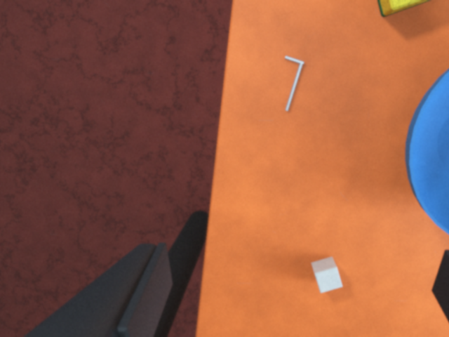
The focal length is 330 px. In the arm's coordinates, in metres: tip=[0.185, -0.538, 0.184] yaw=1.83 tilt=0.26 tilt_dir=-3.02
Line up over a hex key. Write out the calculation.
Hex key: at (295, 79)
Where the gripper would land: (272, 144)
Offset right in the picture ≈ 0.024 m
Offset up in the picture ≈ 0.069 m
Picture right, in the arm's axes = (cos(yaw), sin(yaw)) = (cos(1.83), sin(1.83)) = (-0.256, 0.967)
Picture up, in the arm's axes = (-sin(yaw), cos(yaw)) = (-0.967, -0.256)
Move = offset right * picture right + offset up * picture up = 0.024 * (-0.256, 0.967) + 0.069 * (-0.967, -0.256) = (-0.073, 0.006) m
Goal = tip + move = (0.185, -0.538) + (-0.073, 0.006) = (0.112, -0.532) m
Length of the move = sqrt((-0.073)^2 + 0.006^2) = 0.073 m
Lined up already (within 0.02 m)? 0.073 >= 0.02, so no
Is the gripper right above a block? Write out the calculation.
Block: at (326, 274)
Where the gripper would land: (272, 144)
Offset right in the picture ≈ 0.063 m
Offset up in the picture ≈ -0.143 m
Picture right, in the arm's axes = (cos(yaw), sin(yaw)) = (cos(1.83), sin(1.83)) = (-0.256, 0.967)
Picture up, in the arm's axes = (-sin(yaw), cos(yaw)) = (-0.967, -0.256)
Move = offset right * picture right + offset up * picture up = 0.063 * (-0.256, 0.967) + (-0.143) * (-0.967, -0.256) = (0.122, 0.098) m
Goal = tip + move = (0.185, -0.538) + (0.122, 0.098) = (0.307, -0.440) m
Length of the move = sqrt(0.122^2 + 0.098^2) = 0.156 m
Lined up (within 0.02 m)? 0.156 >= 0.02, so no
